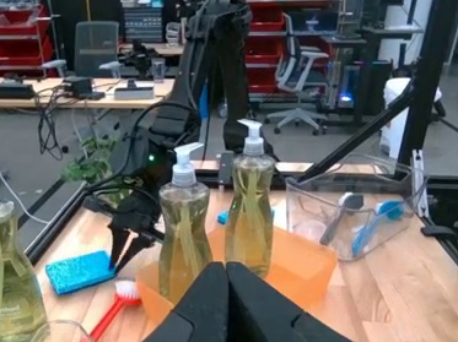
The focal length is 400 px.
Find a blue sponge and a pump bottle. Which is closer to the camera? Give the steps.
Blue sponge: pixel (77, 272), depth ≈ 63.4 cm
Pump bottle: pixel (11, 300), depth ≈ 48.5 cm
Compare the depths: 48.5 < 63.4
Closer: pump bottle
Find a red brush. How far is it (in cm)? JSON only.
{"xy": [127, 296], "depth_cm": 57.4}
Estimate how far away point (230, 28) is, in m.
0.692
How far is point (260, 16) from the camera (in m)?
3.944
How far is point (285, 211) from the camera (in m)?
0.861
